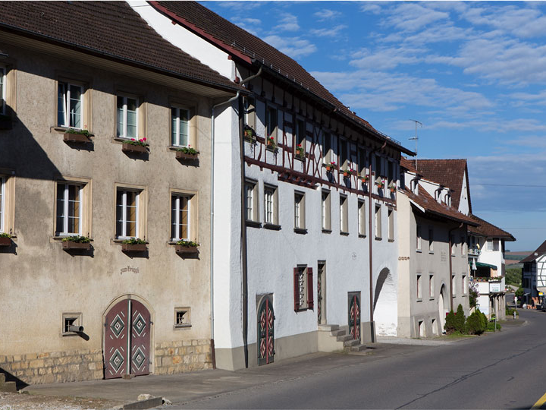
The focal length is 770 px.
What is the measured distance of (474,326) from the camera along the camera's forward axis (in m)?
44.0

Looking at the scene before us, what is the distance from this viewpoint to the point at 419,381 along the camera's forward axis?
18322 millimetres

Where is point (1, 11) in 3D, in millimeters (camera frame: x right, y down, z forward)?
(-5864, -4179, 16491)

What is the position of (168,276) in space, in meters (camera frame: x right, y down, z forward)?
(-2.76, 1.90, 20.28)

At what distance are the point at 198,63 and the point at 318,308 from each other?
11079mm

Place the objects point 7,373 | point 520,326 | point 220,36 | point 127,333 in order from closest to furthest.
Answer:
point 7,373
point 127,333
point 220,36
point 520,326

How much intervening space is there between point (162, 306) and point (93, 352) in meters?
2.55

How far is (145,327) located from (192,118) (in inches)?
234

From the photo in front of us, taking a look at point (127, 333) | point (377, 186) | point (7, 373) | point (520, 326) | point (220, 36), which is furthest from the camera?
point (520, 326)

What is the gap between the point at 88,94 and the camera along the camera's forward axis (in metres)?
18.3

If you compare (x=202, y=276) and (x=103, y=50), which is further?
(x=202, y=276)

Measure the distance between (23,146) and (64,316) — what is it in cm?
397

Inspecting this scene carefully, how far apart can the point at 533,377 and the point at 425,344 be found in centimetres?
1630

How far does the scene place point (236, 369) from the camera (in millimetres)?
21540

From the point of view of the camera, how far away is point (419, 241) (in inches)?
1662

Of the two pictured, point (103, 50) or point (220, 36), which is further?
point (220, 36)

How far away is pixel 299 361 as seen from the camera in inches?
982

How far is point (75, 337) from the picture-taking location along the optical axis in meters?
17.6

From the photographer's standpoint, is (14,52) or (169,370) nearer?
(14,52)

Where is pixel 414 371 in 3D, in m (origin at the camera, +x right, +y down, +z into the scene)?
(3.86, 4.54, 20.95)

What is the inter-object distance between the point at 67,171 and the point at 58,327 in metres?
3.57

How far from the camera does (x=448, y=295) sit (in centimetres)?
4845

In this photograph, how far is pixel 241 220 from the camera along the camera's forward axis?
2226 centimetres
